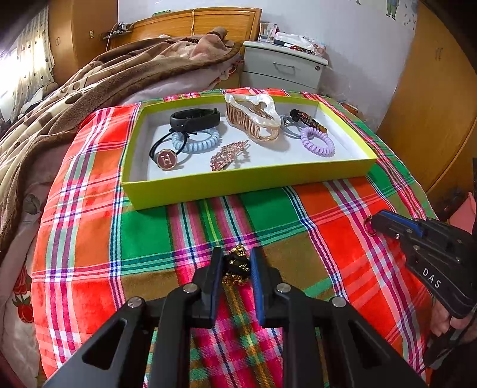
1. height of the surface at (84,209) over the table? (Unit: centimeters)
0.0
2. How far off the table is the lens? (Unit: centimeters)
12.7
